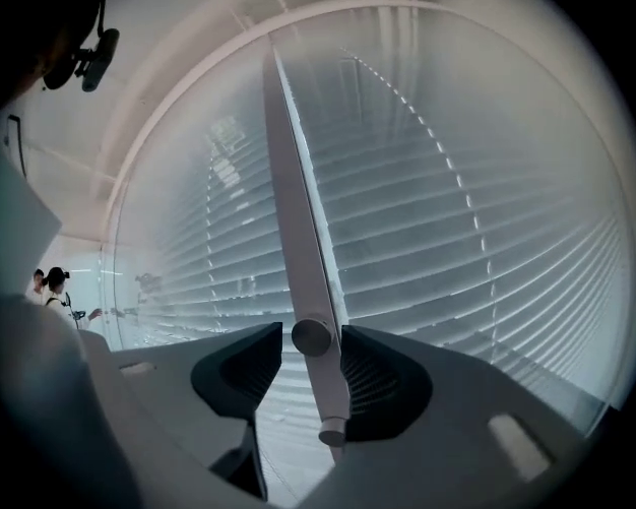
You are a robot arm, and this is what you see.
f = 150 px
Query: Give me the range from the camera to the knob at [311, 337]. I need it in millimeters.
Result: 98
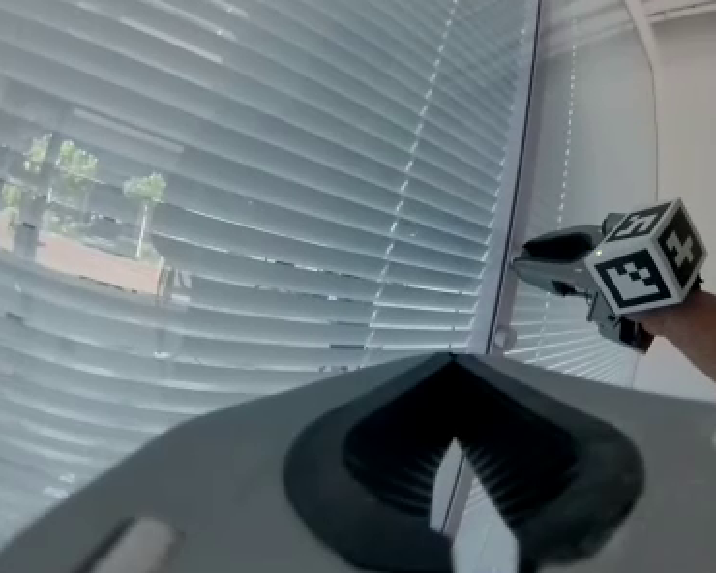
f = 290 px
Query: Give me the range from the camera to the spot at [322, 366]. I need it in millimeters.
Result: 292
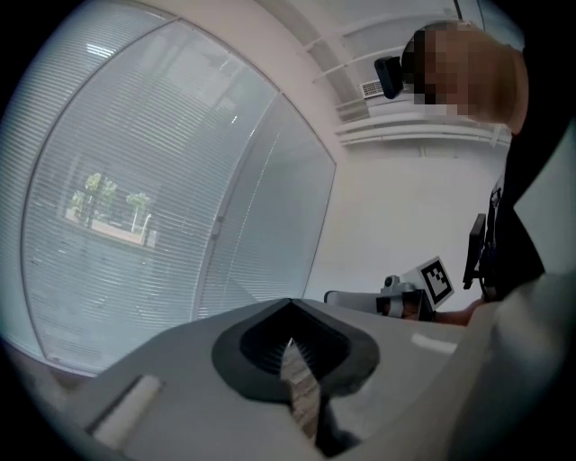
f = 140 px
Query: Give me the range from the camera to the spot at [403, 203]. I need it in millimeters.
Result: 1192
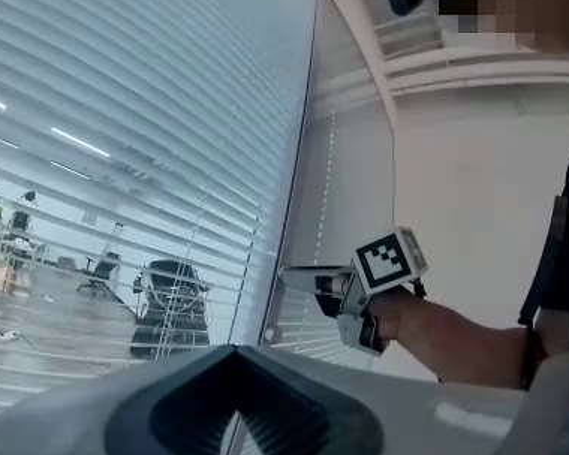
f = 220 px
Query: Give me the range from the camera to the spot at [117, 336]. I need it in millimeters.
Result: 190
